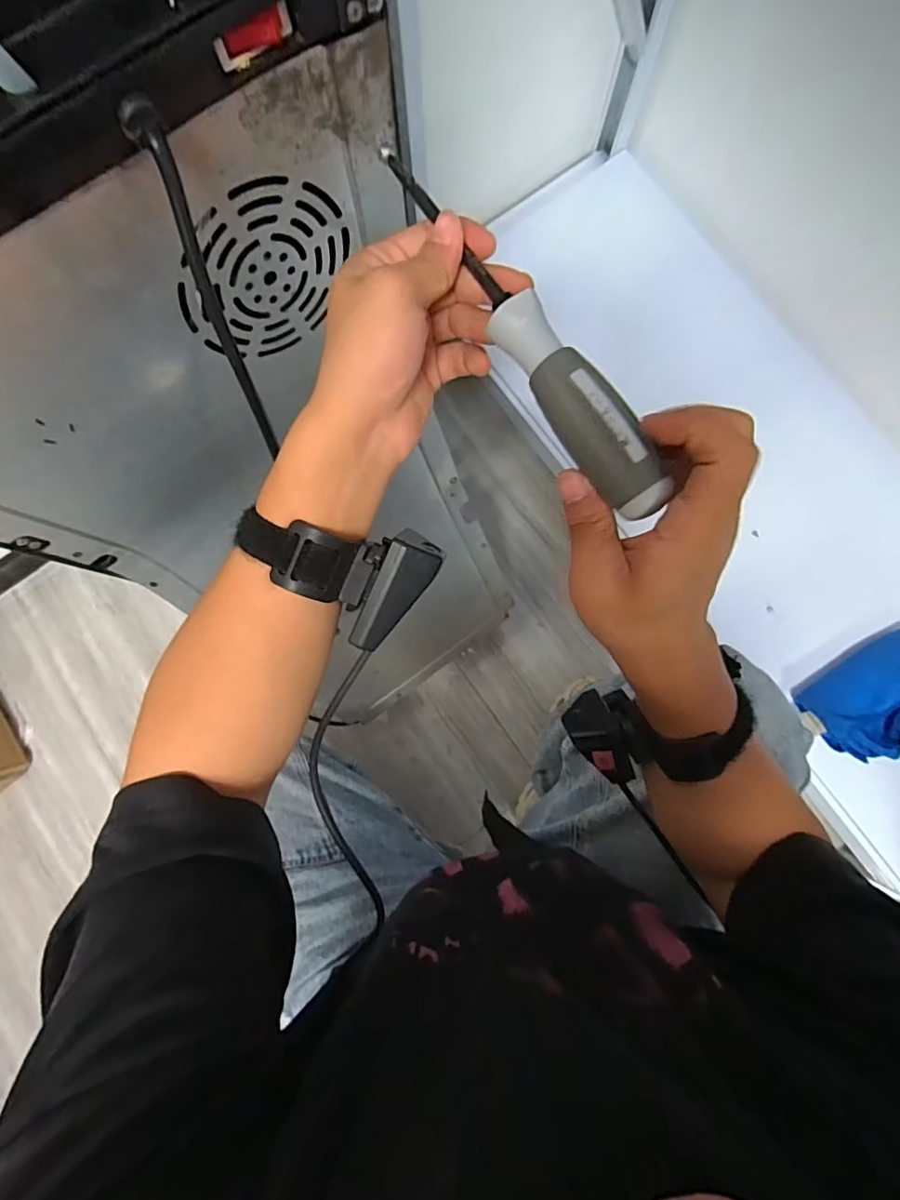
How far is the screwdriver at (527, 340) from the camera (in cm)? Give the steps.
Edges: (389, 148), (642, 520)
Real size across the view ≈ 20.9 cm
Size in the image = √((642 − 389)² + (520 − 148)²) = 450 px
Focal length ≈ 530 px
Distance from the camera = focal length × real size / size in the image = 530 × 20.9 / 450 = 24.6 cm
